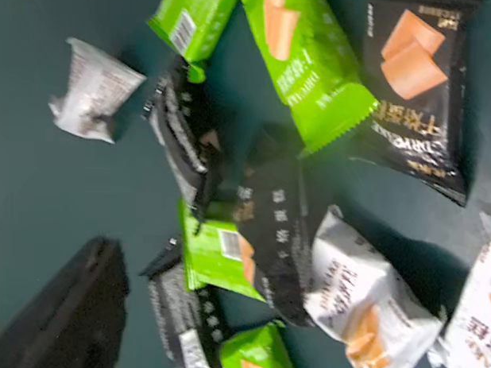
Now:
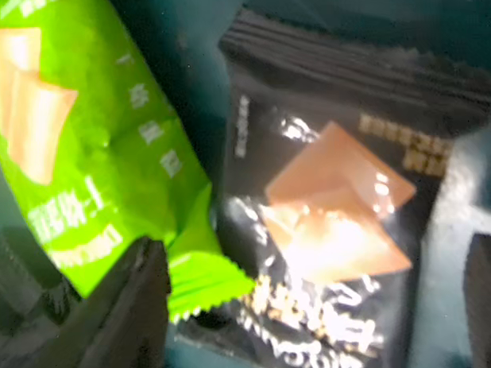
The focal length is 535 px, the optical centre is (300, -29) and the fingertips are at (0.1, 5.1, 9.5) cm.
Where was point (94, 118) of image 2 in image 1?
[307, 24]
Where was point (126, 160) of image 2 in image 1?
[321, 43]
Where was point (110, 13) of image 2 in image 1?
out of view
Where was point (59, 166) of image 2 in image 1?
[292, 47]
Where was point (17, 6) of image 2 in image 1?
out of view
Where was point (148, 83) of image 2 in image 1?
[330, 14]
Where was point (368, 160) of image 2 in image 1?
[423, 26]
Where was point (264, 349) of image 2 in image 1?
[385, 142]
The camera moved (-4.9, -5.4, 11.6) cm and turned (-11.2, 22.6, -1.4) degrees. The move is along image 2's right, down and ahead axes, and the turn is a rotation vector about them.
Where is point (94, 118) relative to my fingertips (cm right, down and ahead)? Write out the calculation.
In image 1: (307, 24)
Lens distortion: small
With the camera's turn undone = (307, 24) rotated by (11.2, -22.6, 1.4) degrees = (85, -85)
Shift in y = -85 - 118 = -203 px
Pixels from centre = -85 - (-29) = -56 px
Depth = (focal length × move down - pixels from centre × move ahead) / shift = (535 × (-5.4) - (-56) × 11.6) / (-203) = (-2889 - (-649.6)) / (-203) = -2239.4 / (-203) = 11.0 cm
Right of the camera ≈ -4.3 cm
Down from the camera ≈ 2.8 cm
From the fingertips = (right, down, depth) - fingertips = (-4.3, 2.8, 11.0) - (0.1, 5.1, 9.5) = (-4.4, -2.3, 1.5) cm
Between the fingers? no
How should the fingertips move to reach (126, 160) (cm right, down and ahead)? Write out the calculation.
In image 1: (321, 43)
Lens distortion: small
With the camera's turn undone = (321, 43) rotated by (11.2, -22.6, 1.4) degrees = (101, -64)
Shift in y = -64 - 160 = -224 px
Pixels from centre = -64 - (-29) = -35 px
Depth = (focal length × move down - pixels from centre × move ahead) / shift = (535 × (-5.4) - (-35) × 11.6) / (-224) = (-2889 - (-406)) / (-224) = -2483 / (-224) = 11.1 cm
Right of the camera ≈ -3.6 cm
Down from the camera ≈ 3.7 cm
From the fingertips = (right, down, depth) - fingertips = (-3.6, 3.7, 11.1) - (0.1, 5.1, 9.5) = (-3.7, -1.4, 1.6) cm
Between the fingers? no
